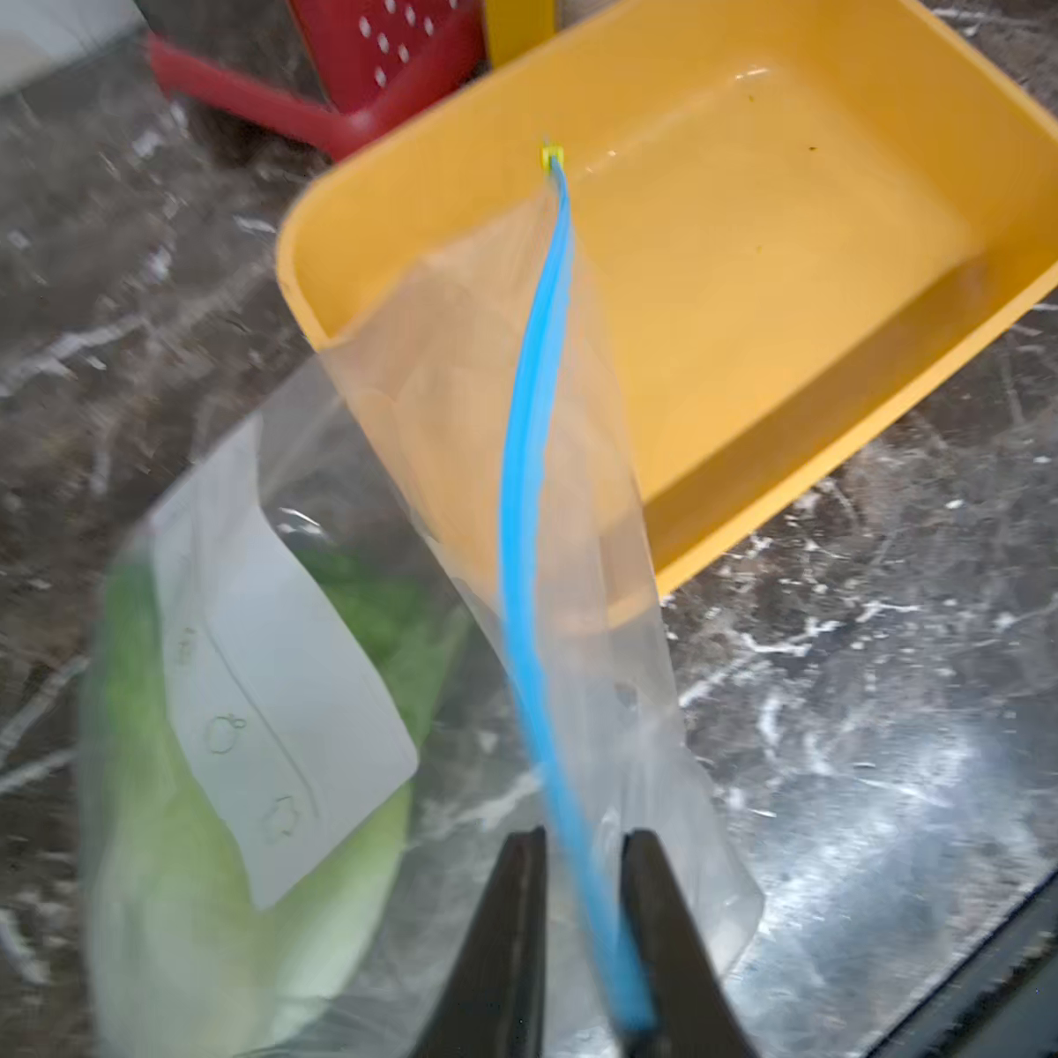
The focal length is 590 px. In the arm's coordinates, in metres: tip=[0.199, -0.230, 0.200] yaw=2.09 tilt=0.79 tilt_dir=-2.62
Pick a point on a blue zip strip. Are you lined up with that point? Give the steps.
Blue zip strip: at (612, 931)
Where the gripper would land if lowered vertically: (579, 862)
Gap right in the image ≈ 0.005 m
Gap up in the image ≈ -0.004 m
Image right, in the arm's axes = (cos(yaw), sin(yaw)) = (cos(2.09), sin(2.09)) = (-0.496, 0.868)
Image up, in the arm's axes = (-sin(yaw), cos(yaw)) = (-0.868, -0.496)
Move = gap right · image right + gap up · image up = 0.005 · (-0.496, 0.868) + (-0.004) · (-0.868, -0.496) = (0.001, 0.006) m
New position = tip + move = (0.199, -0.230) + (0.001, 0.006) = (0.200, -0.224) m
Distance to move = √(0.001² + 0.006²) = 0.006 m
Lined up (within 0.02 m)? 0.006 < 0.02, so yes
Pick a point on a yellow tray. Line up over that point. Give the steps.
Yellow tray: at (835, 200)
Where the gripper would land if lowered vertically: (579, 862)
Gap right in the image ≈ 0.159 m
Gap up in the image ≈ 0.314 m
Image right, in the arm's axes = (cos(yaw), sin(yaw)) = (cos(2.09), sin(2.09)) = (-0.496, 0.868)
Image up, in the arm's axes = (-sin(yaw), cos(yaw)) = (-0.868, -0.496)
Move = gap right · image right + gap up · image up = 0.159 · (-0.496, 0.868) + 0.314 · (-0.868, -0.496) = (-0.351, -0.018) m
New position = tip + move = (0.199, -0.230) + (-0.351, -0.018) = (-0.152, -0.248) m
Distance to move = √((-0.351)² + (-0.018)²) = 0.351 m
Lined up before the move (within 0.02 m)? 0.351 ≥ 0.02, so no
